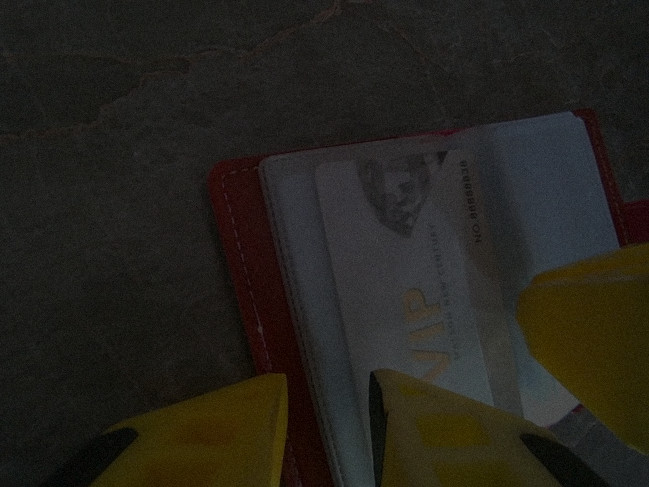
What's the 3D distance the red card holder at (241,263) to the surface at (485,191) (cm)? approx. 7.8 cm
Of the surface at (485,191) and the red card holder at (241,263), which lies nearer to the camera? the red card holder at (241,263)
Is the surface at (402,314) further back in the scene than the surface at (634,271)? yes
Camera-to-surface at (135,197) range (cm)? approx. 9.1 cm
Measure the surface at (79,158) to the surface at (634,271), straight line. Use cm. approx. 12.1 cm
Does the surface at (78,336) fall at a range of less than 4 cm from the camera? no
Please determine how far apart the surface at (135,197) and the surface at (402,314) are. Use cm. approx. 7.2 cm
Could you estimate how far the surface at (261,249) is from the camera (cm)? approx. 9.5 cm
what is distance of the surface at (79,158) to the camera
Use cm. approx. 8.7 cm
